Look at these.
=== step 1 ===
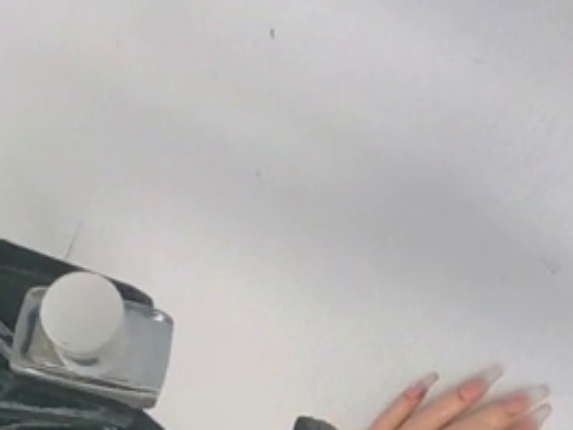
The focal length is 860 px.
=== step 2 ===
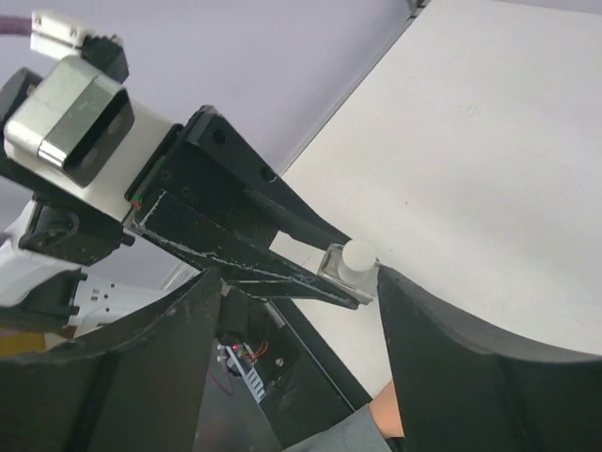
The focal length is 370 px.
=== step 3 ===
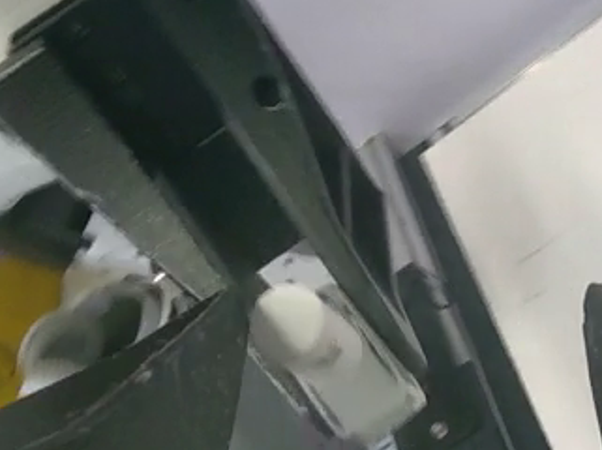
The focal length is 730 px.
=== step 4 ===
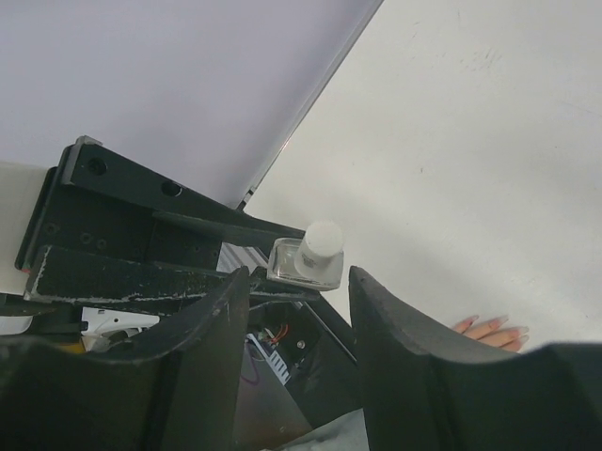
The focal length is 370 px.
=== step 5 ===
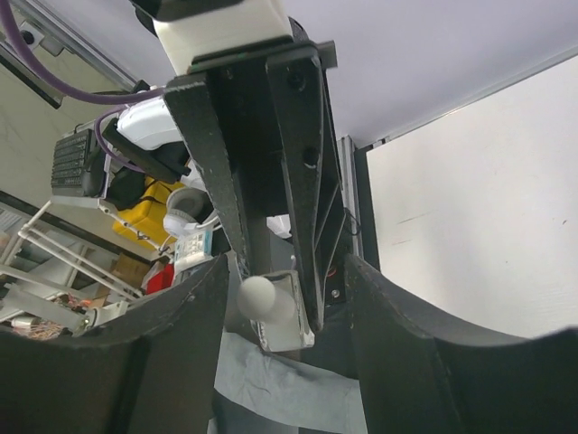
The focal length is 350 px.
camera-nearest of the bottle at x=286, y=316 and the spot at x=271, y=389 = the bottle at x=286, y=316
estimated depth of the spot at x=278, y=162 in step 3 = 0.193 m
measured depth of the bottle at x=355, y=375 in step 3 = 0.166 m
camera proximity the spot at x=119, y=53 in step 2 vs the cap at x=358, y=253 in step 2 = the spot at x=119, y=53 in step 2
